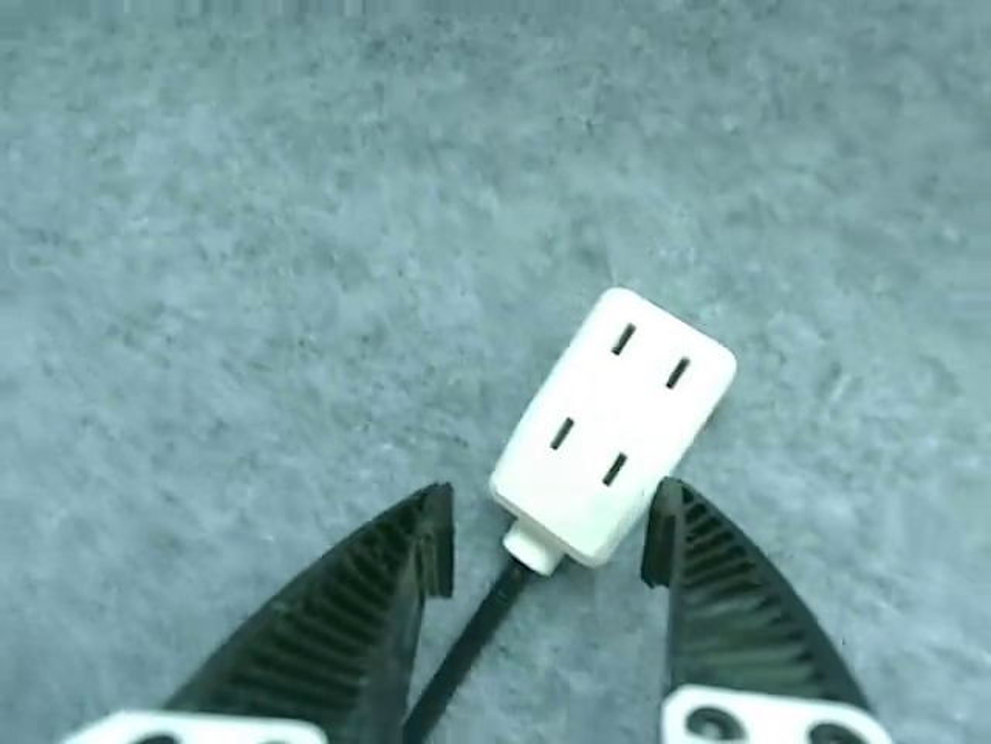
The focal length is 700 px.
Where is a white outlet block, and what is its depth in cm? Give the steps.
Position in the image: (617, 422)
Edge pixels: (521, 561), (678, 320)
Apparent span = √((678 - 521)² + (561 - 320)²) = 288 px
Real span ≈ 5.6 cm
Depth = focal length × real span / apparent span = 700 × 5.6 / 288 = 13.6 cm
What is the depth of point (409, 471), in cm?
15.6
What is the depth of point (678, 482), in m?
0.125
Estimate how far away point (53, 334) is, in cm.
17.8
